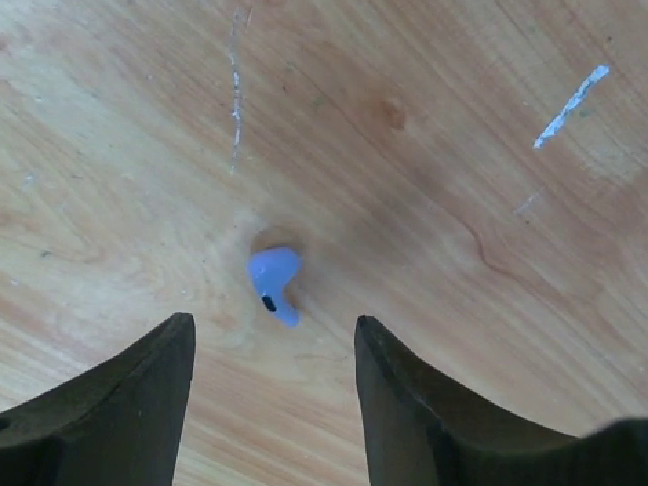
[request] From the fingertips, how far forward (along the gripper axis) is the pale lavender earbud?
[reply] 3 cm.
